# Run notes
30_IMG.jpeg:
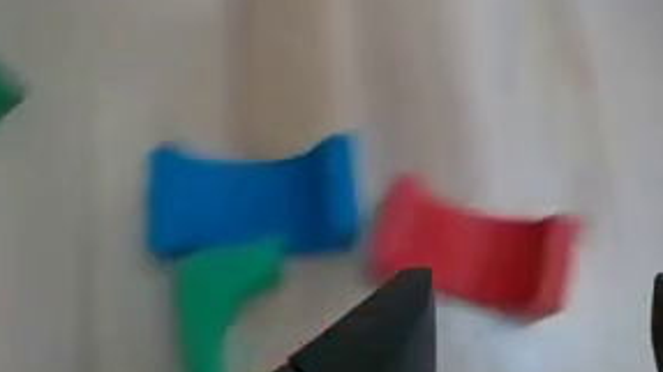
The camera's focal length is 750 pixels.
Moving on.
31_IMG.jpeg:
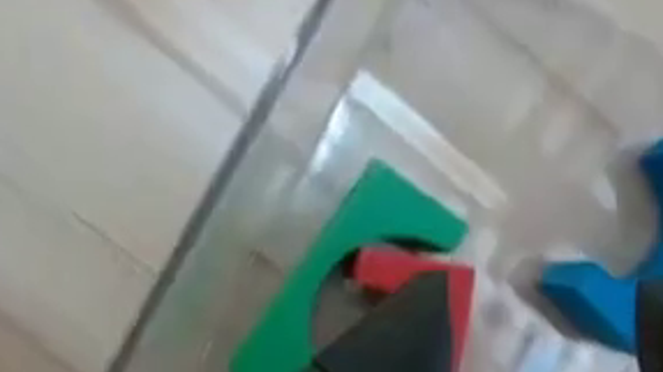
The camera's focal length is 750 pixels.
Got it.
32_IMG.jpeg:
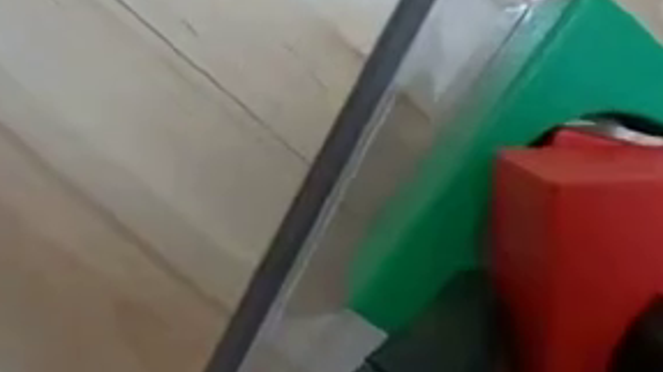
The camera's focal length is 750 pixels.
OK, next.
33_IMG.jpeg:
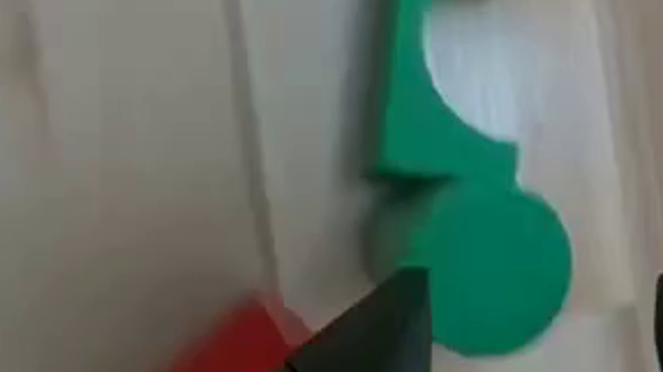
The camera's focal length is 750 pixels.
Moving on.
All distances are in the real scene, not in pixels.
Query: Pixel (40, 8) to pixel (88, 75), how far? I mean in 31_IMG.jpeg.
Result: Roughly 2.2 cm.
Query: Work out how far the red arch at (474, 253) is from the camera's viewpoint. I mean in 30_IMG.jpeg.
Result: 24.0 cm or so.
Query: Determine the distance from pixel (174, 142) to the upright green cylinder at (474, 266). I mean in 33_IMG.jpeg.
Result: Roughly 8.5 cm in a straight line.
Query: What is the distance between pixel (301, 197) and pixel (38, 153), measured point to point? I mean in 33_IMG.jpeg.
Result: Somewhere around 5.7 cm.
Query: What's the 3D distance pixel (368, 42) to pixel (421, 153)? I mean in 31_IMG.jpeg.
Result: Roughly 3.6 cm in a straight line.
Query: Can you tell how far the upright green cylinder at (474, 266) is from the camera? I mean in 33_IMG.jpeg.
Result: Maybe 12.2 cm.
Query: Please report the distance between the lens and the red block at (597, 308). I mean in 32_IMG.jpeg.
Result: Maybe 8.2 cm.
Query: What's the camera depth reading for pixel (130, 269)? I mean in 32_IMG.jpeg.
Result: Roughly 14.8 cm.
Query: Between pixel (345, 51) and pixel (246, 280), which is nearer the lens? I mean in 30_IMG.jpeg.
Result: Pixel (246, 280) is the nearer one.
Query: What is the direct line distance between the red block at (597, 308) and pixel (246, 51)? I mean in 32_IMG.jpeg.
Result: ~8.4 cm
